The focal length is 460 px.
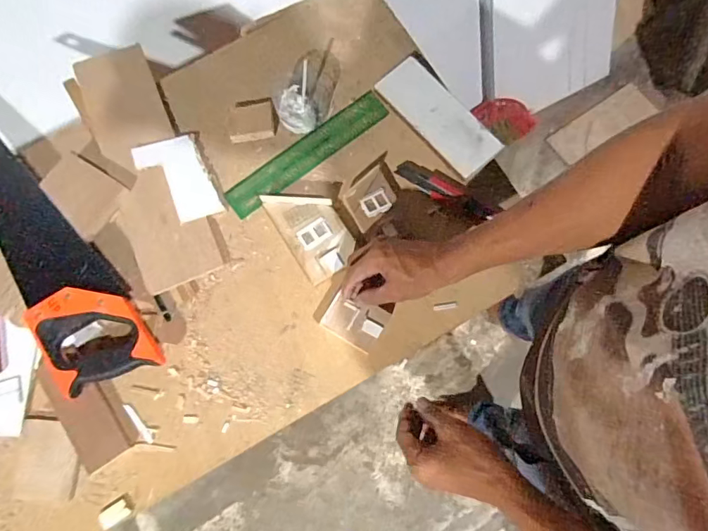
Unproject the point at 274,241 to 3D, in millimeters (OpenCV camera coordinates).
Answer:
(-108, -33, 622)

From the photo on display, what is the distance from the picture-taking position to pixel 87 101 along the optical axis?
683 millimetres

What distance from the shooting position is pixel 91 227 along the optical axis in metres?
0.61

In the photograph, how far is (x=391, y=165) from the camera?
0.65m

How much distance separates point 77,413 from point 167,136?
38.5 centimetres

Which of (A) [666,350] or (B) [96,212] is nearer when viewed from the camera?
(A) [666,350]

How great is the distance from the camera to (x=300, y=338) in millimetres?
593

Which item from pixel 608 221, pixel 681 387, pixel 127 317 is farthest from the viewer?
pixel 127 317

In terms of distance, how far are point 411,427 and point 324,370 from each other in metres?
0.13

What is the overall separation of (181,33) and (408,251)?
0.84m

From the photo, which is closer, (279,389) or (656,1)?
(279,389)

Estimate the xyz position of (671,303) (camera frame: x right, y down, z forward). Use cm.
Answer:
(19.8, 2.3, 28.7)

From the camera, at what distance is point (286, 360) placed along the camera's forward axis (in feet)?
1.93

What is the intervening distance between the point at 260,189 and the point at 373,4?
345 mm

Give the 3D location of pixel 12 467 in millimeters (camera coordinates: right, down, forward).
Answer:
(-412, 243, 557)

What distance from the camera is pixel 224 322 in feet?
1.97

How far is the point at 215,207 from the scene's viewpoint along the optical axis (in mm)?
635

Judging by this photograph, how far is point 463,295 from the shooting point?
0.60 metres

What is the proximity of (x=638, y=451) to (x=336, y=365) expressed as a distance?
0.36 metres

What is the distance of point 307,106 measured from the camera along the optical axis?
0.66 meters

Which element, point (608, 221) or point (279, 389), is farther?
point (279, 389)

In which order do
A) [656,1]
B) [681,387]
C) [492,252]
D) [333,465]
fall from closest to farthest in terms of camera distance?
[681,387] < [492,252] < [333,465] < [656,1]

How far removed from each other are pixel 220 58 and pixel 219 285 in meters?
0.36
